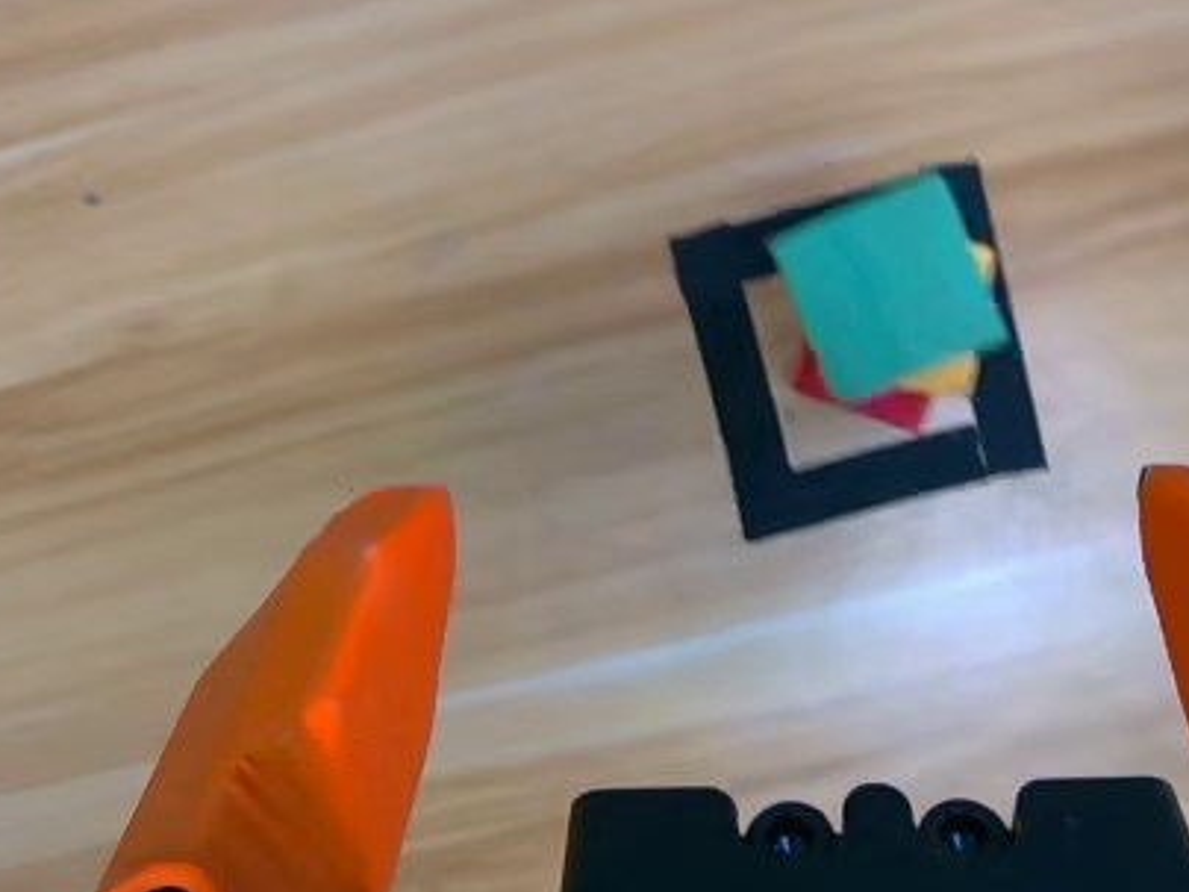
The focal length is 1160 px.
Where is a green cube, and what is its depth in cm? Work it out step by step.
Pixel: (884, 275)
Endpoints: (805, 324), (973, 253)
Apparent size = √((973 − 805)² + (324 − 253)²) = 182 px
Real size ≈ 4.6 cm
Depth = focal length × real size ÷ apparent size = 1160 × 4.6 ÷ 182 = 29.3 cm
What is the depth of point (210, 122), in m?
0.386
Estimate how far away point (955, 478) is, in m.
0.378
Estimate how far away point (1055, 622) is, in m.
0.380
